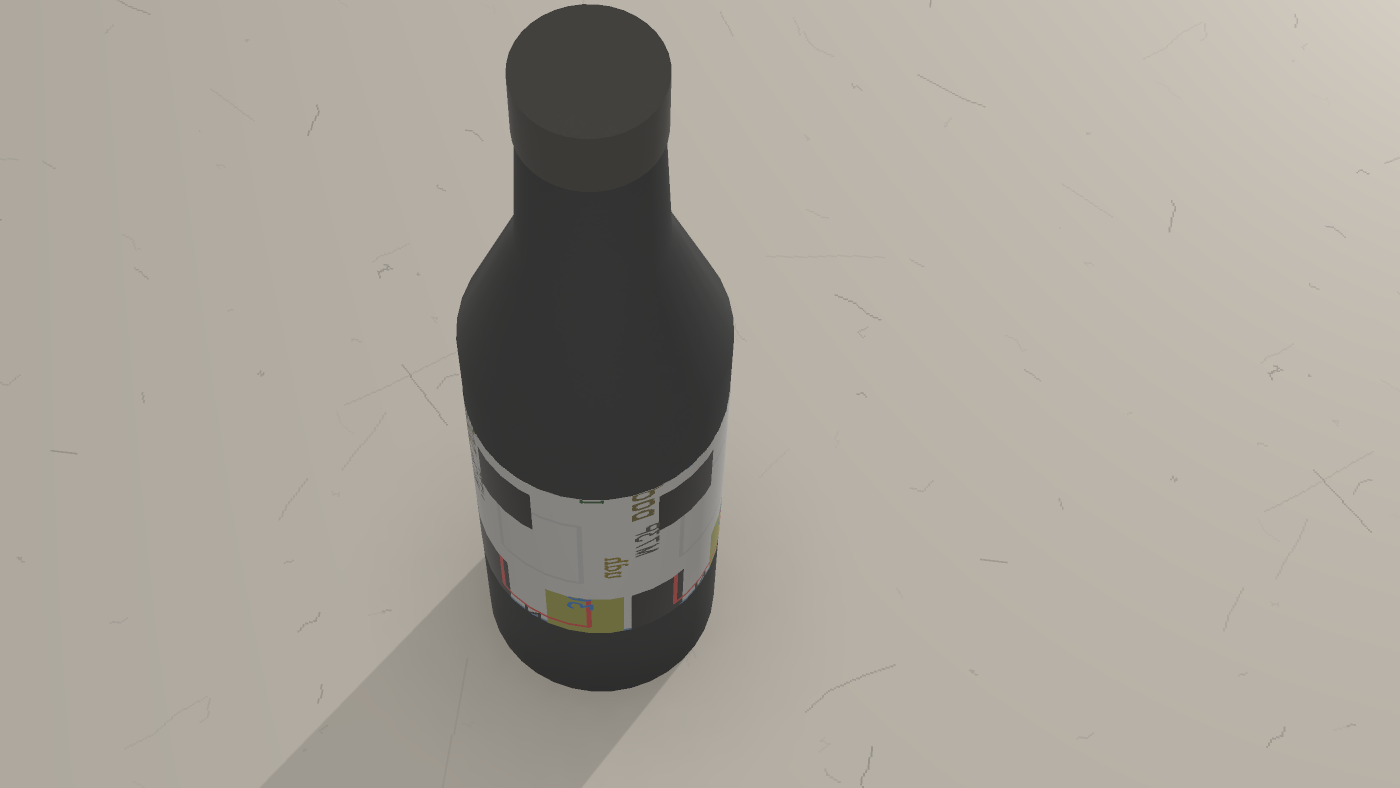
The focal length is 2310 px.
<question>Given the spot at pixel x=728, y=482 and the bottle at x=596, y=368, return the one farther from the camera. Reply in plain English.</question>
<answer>It would be the spot at pixel x=728, y=482.</answer>
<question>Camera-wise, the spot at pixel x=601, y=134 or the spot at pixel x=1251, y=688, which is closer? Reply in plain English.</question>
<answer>The spot at pixel x=601, y=134 is closer to the camera.</answer>
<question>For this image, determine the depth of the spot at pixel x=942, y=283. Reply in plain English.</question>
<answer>It's 66.9 centimeters away.</answer>
